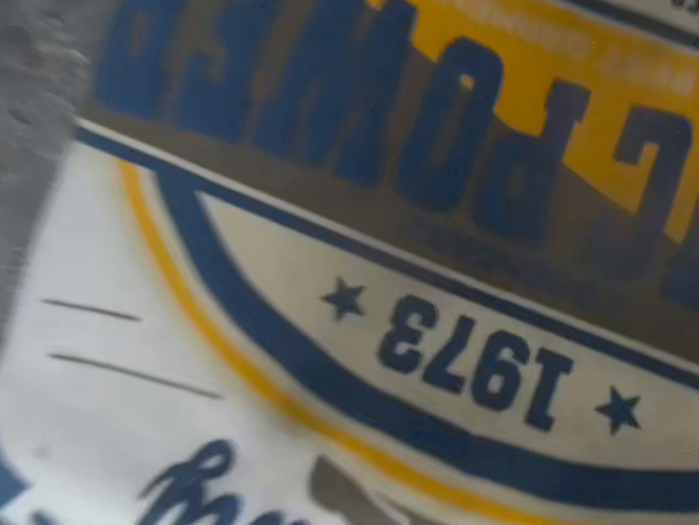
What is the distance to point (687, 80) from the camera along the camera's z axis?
13.7 cm

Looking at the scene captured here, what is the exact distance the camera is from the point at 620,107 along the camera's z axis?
0.459 ft

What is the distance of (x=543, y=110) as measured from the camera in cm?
14.3

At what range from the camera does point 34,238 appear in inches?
6.72

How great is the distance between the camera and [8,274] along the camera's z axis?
17.3cm

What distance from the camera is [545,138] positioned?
0.144 meters

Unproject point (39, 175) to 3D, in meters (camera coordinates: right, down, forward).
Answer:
(-0.071, -0.019, 0.169)

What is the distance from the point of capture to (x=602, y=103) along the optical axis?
141mm

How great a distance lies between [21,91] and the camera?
6.57 inches

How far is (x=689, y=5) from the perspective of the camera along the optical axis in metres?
0.135

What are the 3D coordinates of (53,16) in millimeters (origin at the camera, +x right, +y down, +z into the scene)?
(-65, -53, 164)

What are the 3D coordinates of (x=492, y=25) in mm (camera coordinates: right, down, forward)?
(34, -52, 144)
